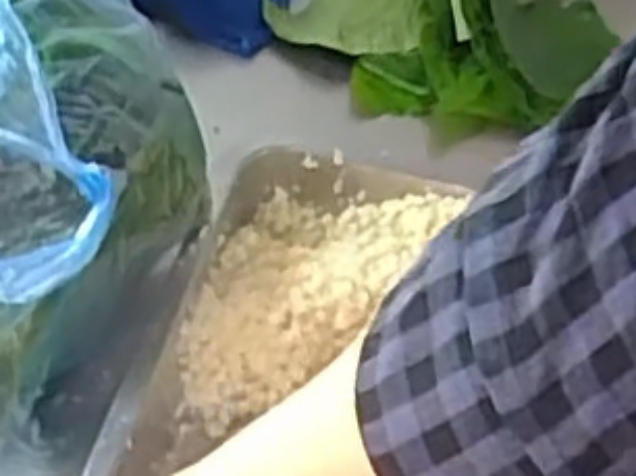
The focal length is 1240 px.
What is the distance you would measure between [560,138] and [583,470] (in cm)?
7.2

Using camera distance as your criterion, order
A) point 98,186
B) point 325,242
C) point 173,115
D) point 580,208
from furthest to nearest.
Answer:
point 325,242
point 173,115
point 98,186
point 580,208

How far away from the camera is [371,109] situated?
728 millimetres

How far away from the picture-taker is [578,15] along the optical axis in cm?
78.1

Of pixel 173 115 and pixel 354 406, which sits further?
pixel 173 115

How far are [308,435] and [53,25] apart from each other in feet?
0.86

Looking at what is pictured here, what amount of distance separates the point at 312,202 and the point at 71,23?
0.18m

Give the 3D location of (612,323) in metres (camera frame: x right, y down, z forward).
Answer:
(0.060, 0.017, 0.263)

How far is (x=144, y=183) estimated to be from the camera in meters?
0.51

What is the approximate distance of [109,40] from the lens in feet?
1.69

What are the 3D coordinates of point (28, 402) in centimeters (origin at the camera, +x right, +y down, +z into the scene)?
(-11.8, 6.7, 50.3)

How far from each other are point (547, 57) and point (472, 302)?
1.734 feet

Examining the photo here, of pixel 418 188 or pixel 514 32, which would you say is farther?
pixel 514 32

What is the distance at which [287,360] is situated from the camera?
0.57 m

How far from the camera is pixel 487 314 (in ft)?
0.91

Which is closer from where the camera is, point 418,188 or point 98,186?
point 98,186

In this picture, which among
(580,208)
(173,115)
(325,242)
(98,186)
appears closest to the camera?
(580,208)

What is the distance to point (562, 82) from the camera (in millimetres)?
790

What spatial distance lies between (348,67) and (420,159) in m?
0.07

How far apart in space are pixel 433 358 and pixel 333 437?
3.3cm

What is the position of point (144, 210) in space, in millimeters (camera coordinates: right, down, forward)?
(-74, -11, 523)

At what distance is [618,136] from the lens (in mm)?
268

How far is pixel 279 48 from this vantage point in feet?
2.46
